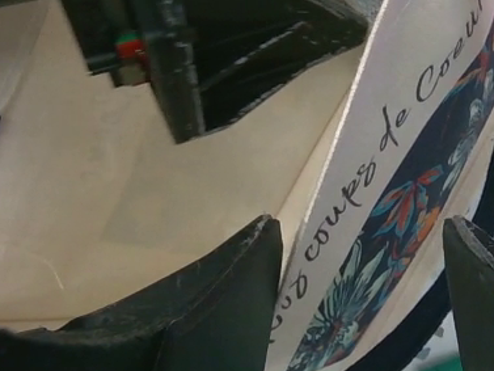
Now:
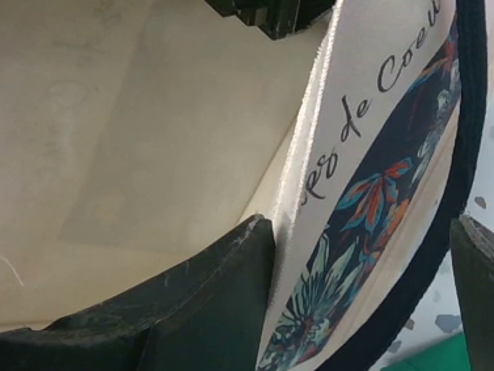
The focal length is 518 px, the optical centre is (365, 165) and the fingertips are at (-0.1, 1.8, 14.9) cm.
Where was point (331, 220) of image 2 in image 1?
[365, 226]
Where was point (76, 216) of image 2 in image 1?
[121, 216]
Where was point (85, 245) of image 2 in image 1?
[128, 244]
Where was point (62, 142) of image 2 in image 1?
[105, 146]
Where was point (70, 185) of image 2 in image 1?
[112, 188]
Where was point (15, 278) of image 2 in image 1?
[54, 278]
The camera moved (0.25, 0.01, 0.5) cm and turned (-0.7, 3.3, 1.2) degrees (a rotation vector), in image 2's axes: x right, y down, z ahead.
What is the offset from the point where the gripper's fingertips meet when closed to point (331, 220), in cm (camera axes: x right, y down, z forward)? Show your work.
Match in image 1: (365, 226)
Lens distortion: small
With the camera's turn undone = (365, 226) rotated by (0.7, -3.3, -1.2) degrees = (336, 220)
Shift in x = 336 − 331 = 5 px, too small to triangulate
Depth ≈ 16.0 cm
Right of the camera = (x − centre x) × depth / focal length = (331 − 365) × 16.0 / 518 = -1.1 cm
Down from the camera = (y − centre y) × depth / focal length = (220 − 165) × 16.0 / 518 = 1.7 cm
Offset = (right, down, depth) − fingertips = (-1.1, 1.7, 16.0) − (-0.1, 1.8, 14.9) = (-1.0, -0.1, 1.1) cm
Between the fingers? maybe
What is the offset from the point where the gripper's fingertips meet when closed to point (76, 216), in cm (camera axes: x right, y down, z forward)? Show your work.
Match in image 1: (121, 216)
Lens distortion: small
With the camera's turn undone = (121, 216) rotated by (0.7, -3.3, -1.2) degrees = (85, 217)
Shift in x = 85 − 76 = 9 px, too small to triangulate
Depth ≈ 27.9 cm
Right of the camera ≈ -15.8 cm
Down from the camera ≈ 2.8 cm
Offset = (right, down, depth) − fingertips = (-15.8, 2.8, 27.9) − (-0.1, 1.8, 14.9) = (-15.7, 1.0, 13.0) cm
Between the fingers? no
